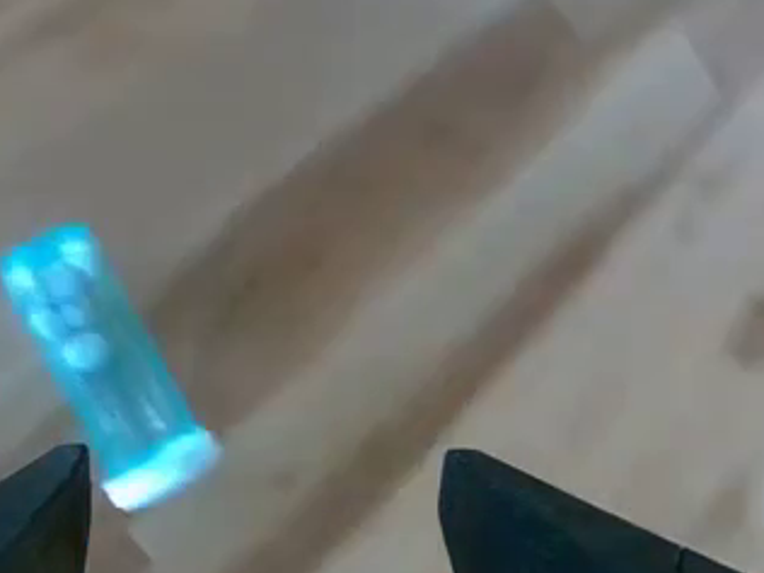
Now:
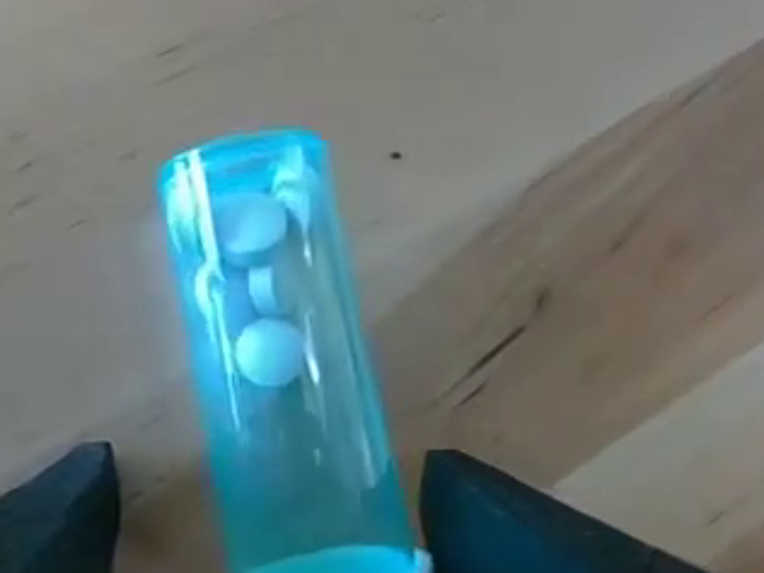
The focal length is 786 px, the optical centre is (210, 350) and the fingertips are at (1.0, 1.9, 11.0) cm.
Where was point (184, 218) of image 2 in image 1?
[18, 285]
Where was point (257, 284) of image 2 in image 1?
[69, 313]
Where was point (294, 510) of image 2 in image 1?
[130, 427]
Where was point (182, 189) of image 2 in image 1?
[15, 271]
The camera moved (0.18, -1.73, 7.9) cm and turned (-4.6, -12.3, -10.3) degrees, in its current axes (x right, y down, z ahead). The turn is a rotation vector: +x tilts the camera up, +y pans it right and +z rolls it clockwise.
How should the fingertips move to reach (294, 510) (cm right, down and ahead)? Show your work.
Same point in image 1: (130, 427)
Lens distortion: small
Corrected for the turn = (130, 427) rotated by (4.6, 12.3, 10.3) degrees = (292, 363)
Shift in y = 363 - 510 = -147 px
Pixels from centre = 363 - 350 = 13 px
Depth = (focal length * move down - pixels from centre * move ahead) / shift = (786 * (-1.73) - 13 * 7.9) / (-147) = (-1359.78 - 102.7) / (-147) = -1462.48 / (-147) = 9.9 cm
Right of the camera = (x - centre x) * depth / focal length = (294 - 210) * 9.9 / 786 = 1.1 cm
Down from the camera = (y - centre y) * depth / focal length = (510 - 350) * 9.9 / 786 = 2.0 cm
Offset = (right, down, depth) - fingertips = (1.1, 2.0, 9.9) - (1.0, 1.9, 11.0) = (0.1, 0.1, -1.1) cm
Between the fingers? yes
